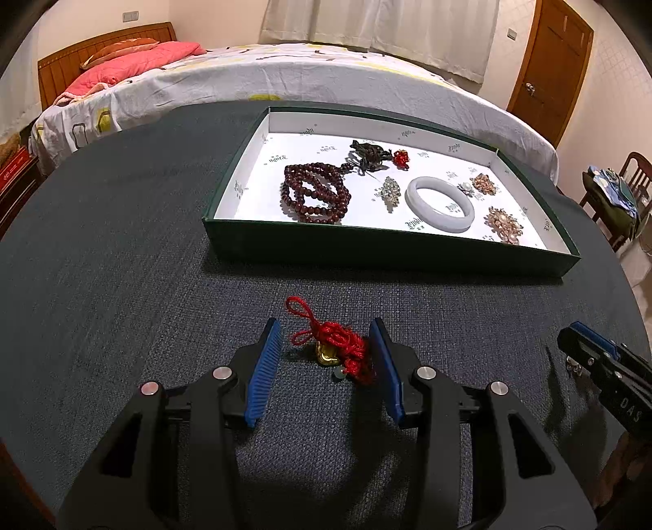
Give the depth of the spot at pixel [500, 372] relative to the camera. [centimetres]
Somewhere near 11.9cm.
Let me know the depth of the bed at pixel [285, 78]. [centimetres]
The camera is 43.7cm from the bed at pixel [285, 78].
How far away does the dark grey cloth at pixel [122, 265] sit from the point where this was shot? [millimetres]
I'd say 137mm.
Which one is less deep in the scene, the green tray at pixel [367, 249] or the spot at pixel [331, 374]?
The spot at pixel [331, 374] is nearer the lens.
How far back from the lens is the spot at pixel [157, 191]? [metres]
0.189m from the camera.
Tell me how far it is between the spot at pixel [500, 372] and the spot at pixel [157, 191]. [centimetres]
They're about 30.6cm apart.
